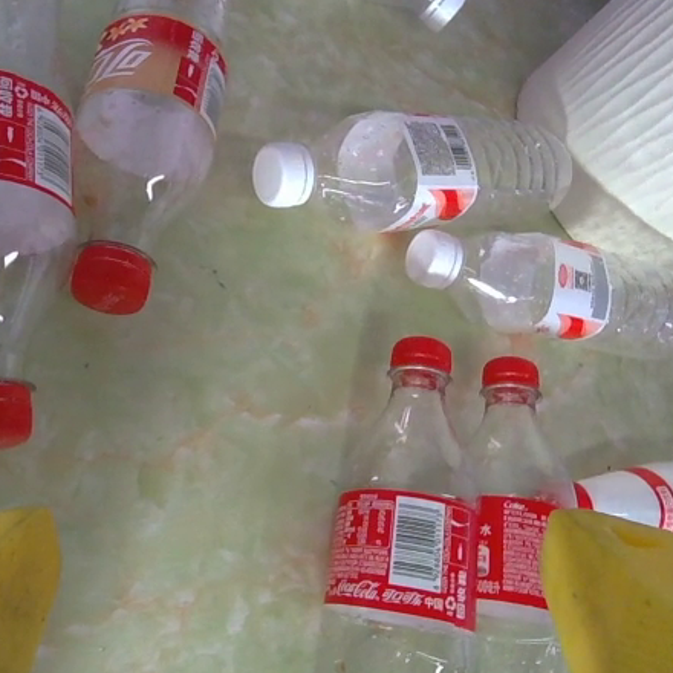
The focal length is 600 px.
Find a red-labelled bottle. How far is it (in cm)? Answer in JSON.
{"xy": [399, 615], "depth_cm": 22.1}
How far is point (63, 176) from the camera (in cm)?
22.1
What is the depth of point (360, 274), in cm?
34.9
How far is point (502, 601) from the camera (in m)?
0.25
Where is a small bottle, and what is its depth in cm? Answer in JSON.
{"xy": [389, 172], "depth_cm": 31.3}
